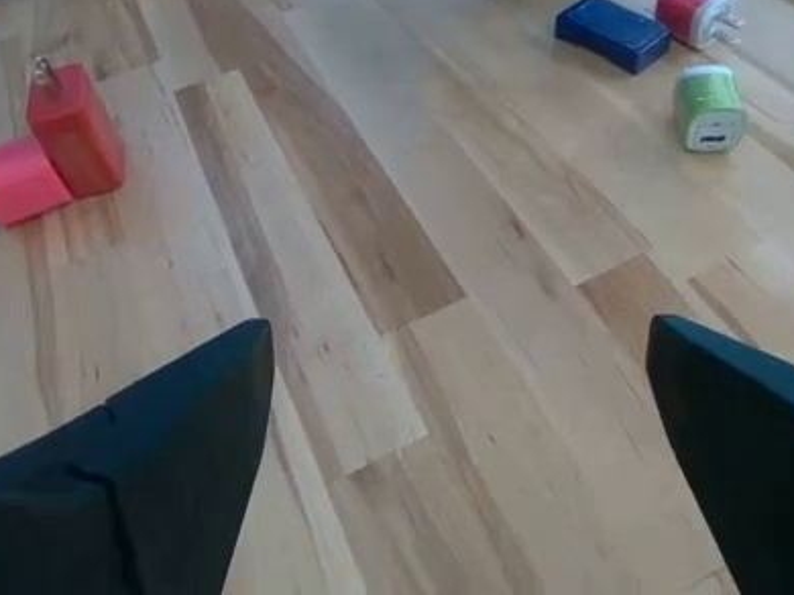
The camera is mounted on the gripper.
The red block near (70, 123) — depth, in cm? Its depth is about 33 centimeters.
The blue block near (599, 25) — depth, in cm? Its depth is about 40 centimeters.
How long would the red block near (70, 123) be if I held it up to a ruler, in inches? About 3 inches, I think.
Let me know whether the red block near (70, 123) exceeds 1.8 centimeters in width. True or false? true
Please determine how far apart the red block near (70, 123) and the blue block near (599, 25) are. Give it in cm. I get 30 centimeters.
